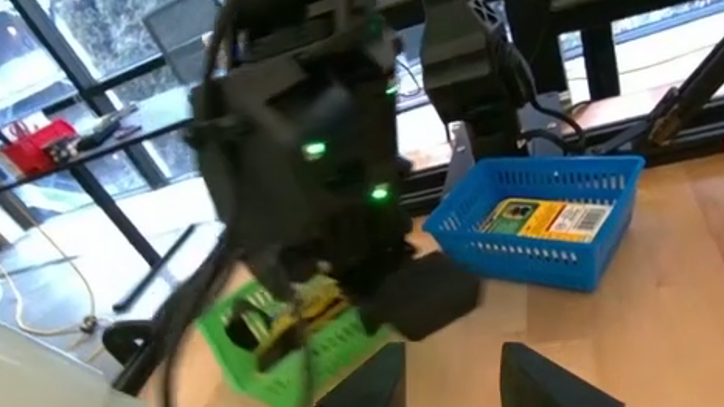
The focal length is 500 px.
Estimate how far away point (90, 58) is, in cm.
319.7
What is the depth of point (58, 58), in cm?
320.4
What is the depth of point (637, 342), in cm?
33.2
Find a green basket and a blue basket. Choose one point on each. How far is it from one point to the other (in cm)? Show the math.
Green basket: at (341, 345), depth ≈ 40.7 cm
Blue basket: at (575, 179), depth ≈ 43.5 cm
Difference across the image ≈ 24.4 cm
Depth difference = 43.5 − 40.7 = 2.8 cm
Total distance = √(difference across the image² + depth difference²) = √(24.4² + 2.8²) = 24.6 cm
